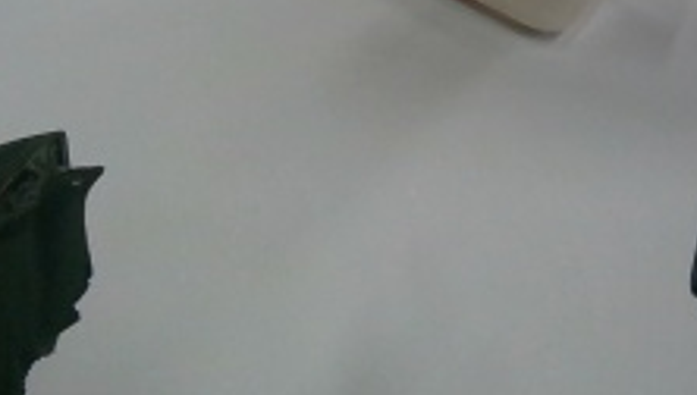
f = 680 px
distance between the spot at pixel (193, 283) and the spot at pixel (682, 289) (inches): 7
the spot at pixel (554, 95) → the spot at pixel (29, 239) length (inches): 11
the spot at pixel (554, 95) or the spot at pixel (682, 289) farther away: spot at pixel (554, 95)
straight-line distance the spot at pixel (54, 29) to the spot at pixel (155, 108) (inches): 2
the spot at pixel (54, 29)-the spot at pixel (29, 239) closer to camera: spot at pixel (29, 239)
